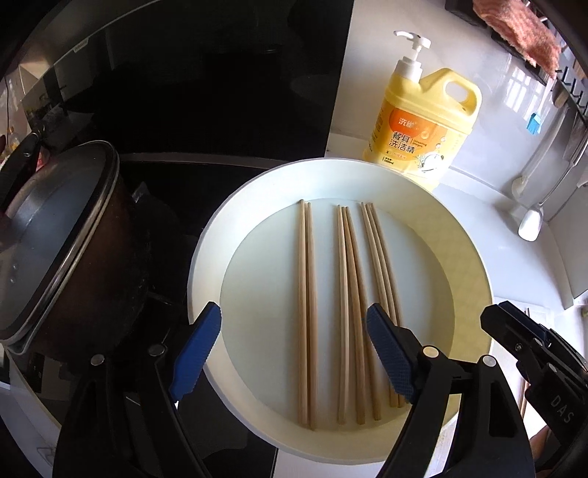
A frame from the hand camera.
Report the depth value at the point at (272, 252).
23.1cm
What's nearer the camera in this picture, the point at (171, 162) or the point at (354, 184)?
the point at (354, 184)
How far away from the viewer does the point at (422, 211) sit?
24.5cm
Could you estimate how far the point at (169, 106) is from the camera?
26.4cm
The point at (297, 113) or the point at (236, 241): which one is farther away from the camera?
the point at (297, 113)
